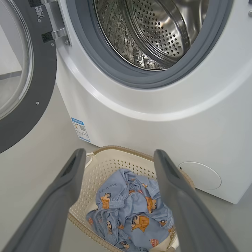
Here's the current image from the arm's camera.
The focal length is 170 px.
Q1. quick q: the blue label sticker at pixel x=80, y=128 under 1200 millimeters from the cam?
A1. Yes

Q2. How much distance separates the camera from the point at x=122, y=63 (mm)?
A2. The camera is 424 millimeters from the point at x=122, y=63.

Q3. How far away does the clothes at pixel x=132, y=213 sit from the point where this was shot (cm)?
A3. Close to 39.6 centimeters.

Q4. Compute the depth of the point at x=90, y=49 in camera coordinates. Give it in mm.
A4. Estimated at 410 millimeters.

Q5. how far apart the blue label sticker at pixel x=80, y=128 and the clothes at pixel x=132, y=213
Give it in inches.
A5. Roughly 14.4 inches in a straight line.

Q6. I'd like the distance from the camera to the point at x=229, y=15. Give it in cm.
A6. Roughly 23.9 centimeters from the viewpoint.

